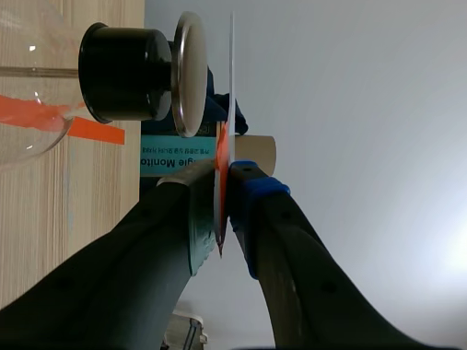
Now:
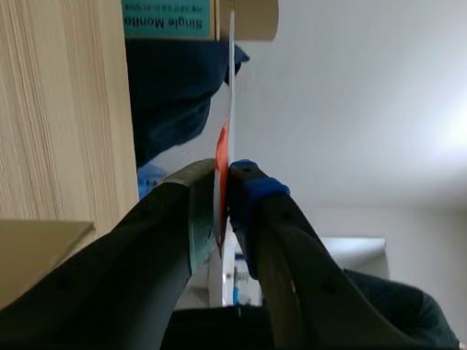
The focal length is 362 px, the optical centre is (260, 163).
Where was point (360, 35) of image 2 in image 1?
[352, 166]
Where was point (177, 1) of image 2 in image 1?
[187, 145]
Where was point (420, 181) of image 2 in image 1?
[429, 309]
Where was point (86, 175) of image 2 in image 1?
hidden
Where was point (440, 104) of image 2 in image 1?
[436, 228]
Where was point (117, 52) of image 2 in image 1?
[132, 189]
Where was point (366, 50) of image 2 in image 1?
[359, 179]
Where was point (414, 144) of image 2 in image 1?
[417, 268]
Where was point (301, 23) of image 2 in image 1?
[298, 156]
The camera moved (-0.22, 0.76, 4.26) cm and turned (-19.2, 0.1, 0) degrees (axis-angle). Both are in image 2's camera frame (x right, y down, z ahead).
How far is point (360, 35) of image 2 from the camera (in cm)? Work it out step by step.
Match in image 1: (352, 166)
Lens distortion: small
Corrected for the turn = (352, 166) rotated by (19.2, -0.1, 0) degrees = (356, 40)
Parallax in y = 40 - 35 = 5 px, too small to triangulate
Estimated depth ~ 123.1 cm
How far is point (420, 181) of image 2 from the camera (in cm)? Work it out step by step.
Match in image 1: (429, 309)
Lens distortion: small
Corrected for the turn = (429, 309) rotated by (19.2, -0.1, 0) degrees = (416, 180)
Parallax in x = 416 - 420 = -4 px, too small to triangulate
Estimated depth ~ 219.3 cm
